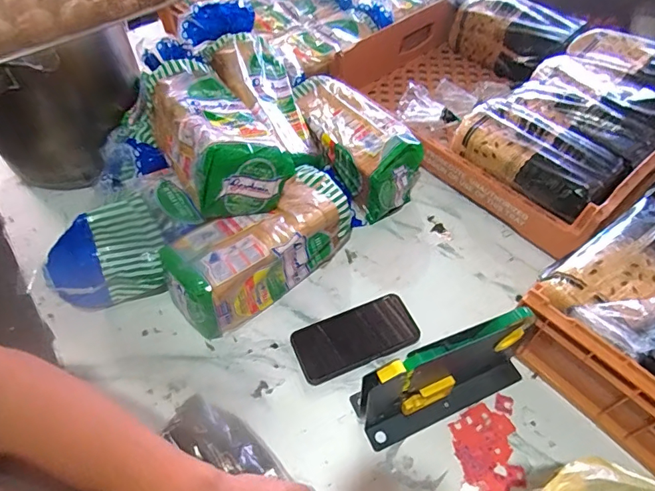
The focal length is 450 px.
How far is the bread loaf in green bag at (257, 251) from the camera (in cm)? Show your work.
Opposite edges: (173, 303), (347, 199)
True size ≈ 29.3 cm
Apparent size = √((347 − 173)² + (303 − 199)²) = 203 px
Depth = focal length × true size / apparent size = 450 × 29.3 / 203 = 65.0 cm
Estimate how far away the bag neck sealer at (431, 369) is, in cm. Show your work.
Opposite edges: (354, 411), (535, 319)
True size ≈ 23.5 cm
Apparent size = √((535 − 354)² + (411 − 319)²) = 203 px
Depth = focal length × true size / apparent size = 450 × 23.5 / 203 = 52.1 cm
